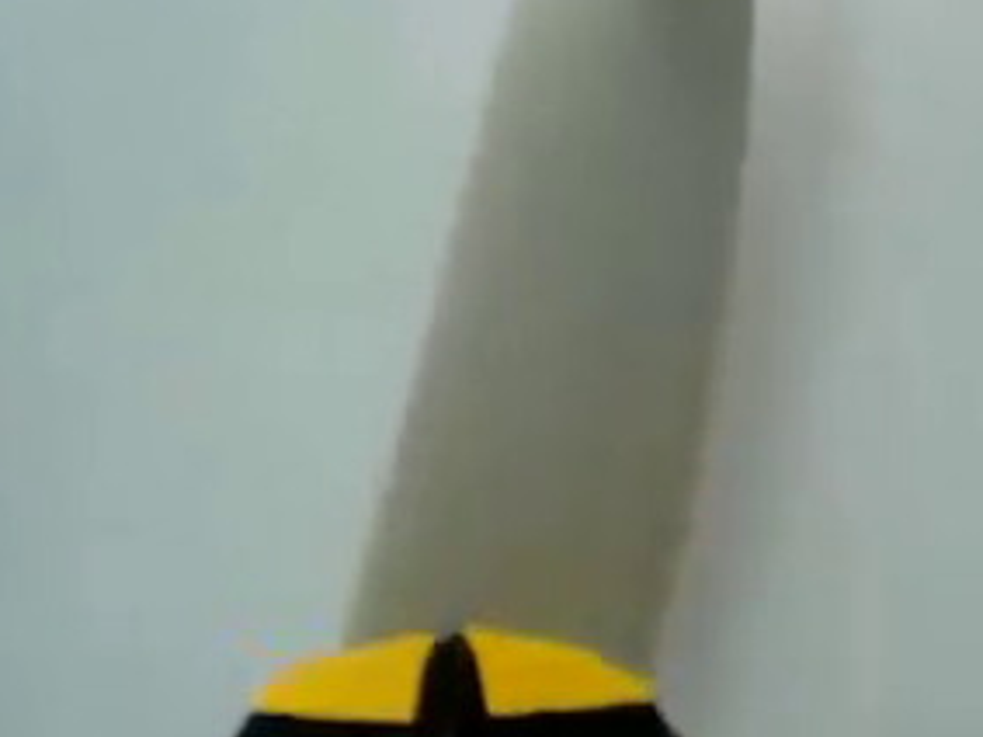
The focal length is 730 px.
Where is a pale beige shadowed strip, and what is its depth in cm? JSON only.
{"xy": [560, 394], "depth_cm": 15.1}
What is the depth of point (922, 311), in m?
0.158
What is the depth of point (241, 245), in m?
0.172
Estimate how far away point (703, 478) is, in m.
0.151
